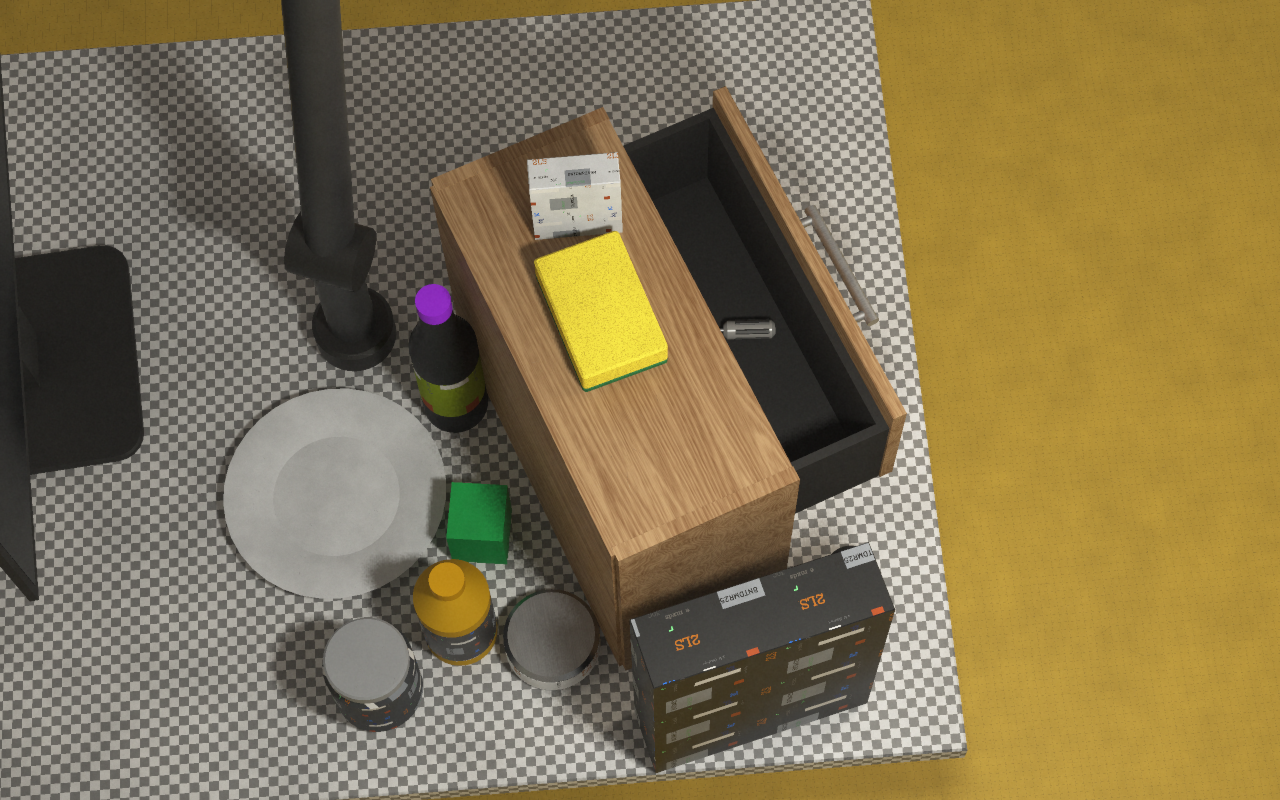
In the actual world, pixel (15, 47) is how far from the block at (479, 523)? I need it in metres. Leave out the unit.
1.31

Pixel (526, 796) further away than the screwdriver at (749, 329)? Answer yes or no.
yes

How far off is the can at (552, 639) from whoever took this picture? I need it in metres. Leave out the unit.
2.09

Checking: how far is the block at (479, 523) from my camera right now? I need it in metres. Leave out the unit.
2.10

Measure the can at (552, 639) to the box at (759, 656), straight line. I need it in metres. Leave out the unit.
0.31

